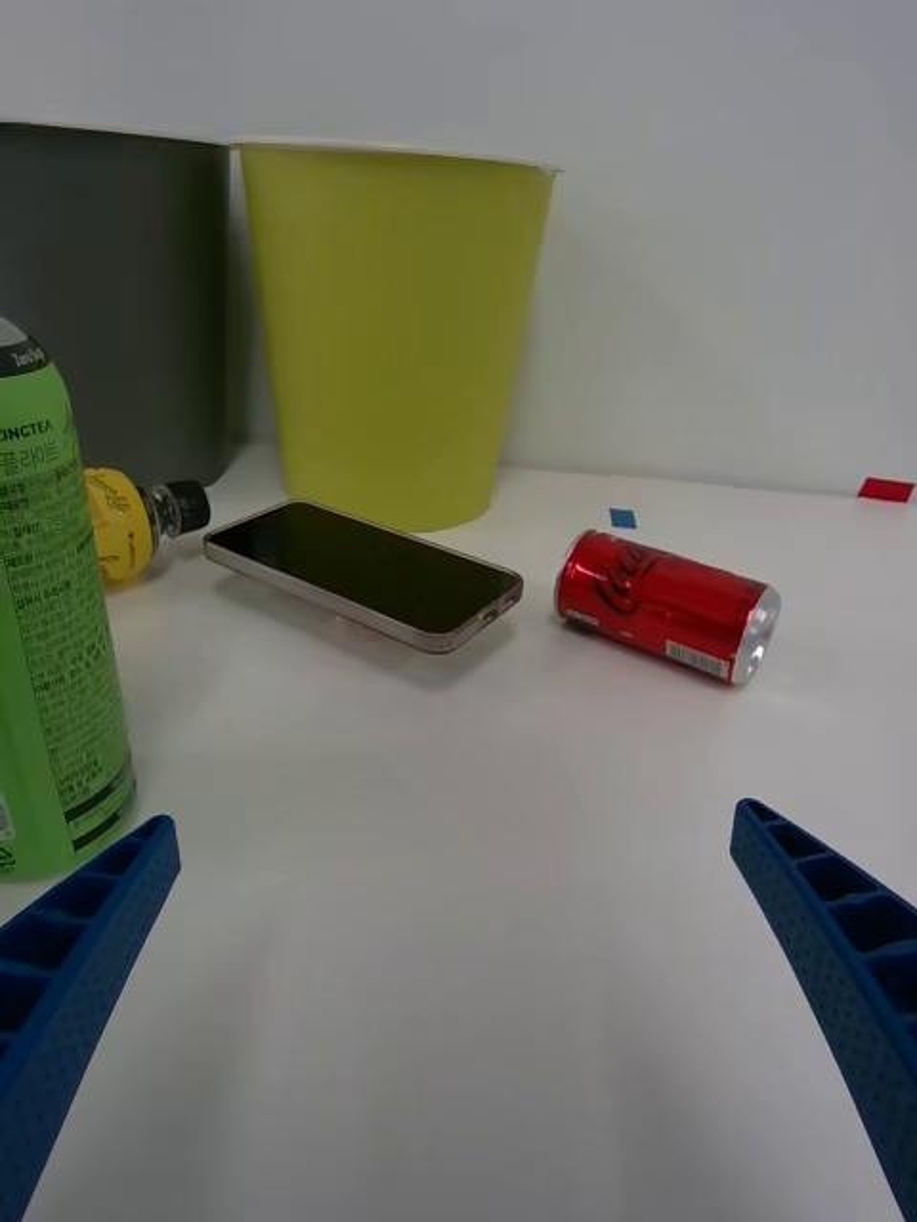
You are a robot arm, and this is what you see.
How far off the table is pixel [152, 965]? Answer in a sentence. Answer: Measured up from the table, pixel [152, 965] is at 0.0 cm.
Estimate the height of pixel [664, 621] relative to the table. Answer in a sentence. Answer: Measured up from the table, pixel [664, 621] is at 3.0 cm.
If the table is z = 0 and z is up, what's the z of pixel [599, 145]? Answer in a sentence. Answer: Measured up from the table, pixel [599, 145] is at 24.8 cm.
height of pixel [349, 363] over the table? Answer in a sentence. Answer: Pixel [349, 363] is 11.3 cm above the table.
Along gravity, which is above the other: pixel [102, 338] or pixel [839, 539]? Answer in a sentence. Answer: The one that's higher is pixel [102, 338].
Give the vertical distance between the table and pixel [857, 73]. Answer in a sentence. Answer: Measured up from the table, pixel [857, 73] is at 30.0 cm.
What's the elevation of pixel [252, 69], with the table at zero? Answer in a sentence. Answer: Measured up from the table, pixel [252, 69] is at 27.8 cm.
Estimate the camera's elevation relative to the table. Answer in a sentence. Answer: The camera is 20.8 cm above the table.
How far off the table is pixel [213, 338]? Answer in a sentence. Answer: Relative to the table, the height of pixel [213, 338] is 10.8 cm.
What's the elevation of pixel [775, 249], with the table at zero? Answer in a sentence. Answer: Pixel [775, 249] is 19.0 cm above the table.
